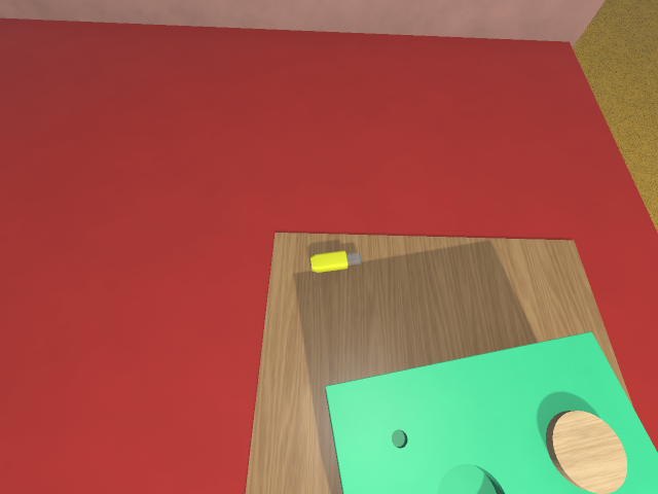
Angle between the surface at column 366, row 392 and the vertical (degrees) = 90
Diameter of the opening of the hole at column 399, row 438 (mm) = 11
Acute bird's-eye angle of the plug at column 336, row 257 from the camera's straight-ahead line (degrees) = 80
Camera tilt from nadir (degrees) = 27
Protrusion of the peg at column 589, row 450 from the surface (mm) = 8
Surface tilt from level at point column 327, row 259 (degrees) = 0
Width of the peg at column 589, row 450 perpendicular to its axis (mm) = 46
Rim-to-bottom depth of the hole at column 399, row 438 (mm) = 8
